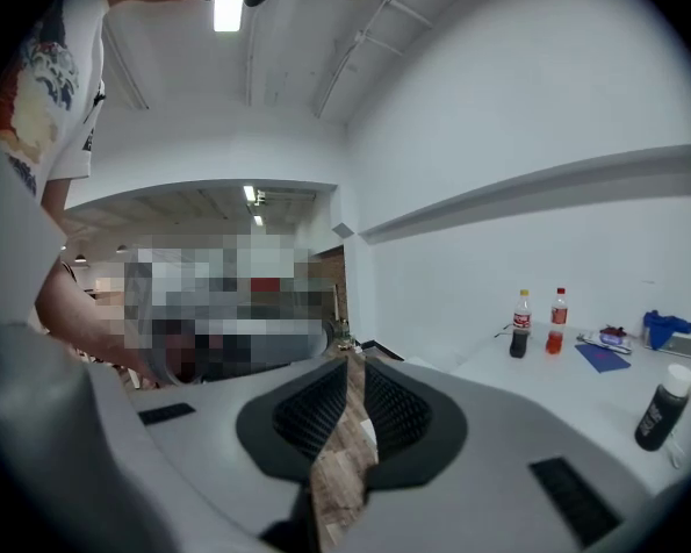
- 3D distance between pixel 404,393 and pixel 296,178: 231 centimeters
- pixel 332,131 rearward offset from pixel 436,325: 71 centimeters
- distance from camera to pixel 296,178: 192 centimeters
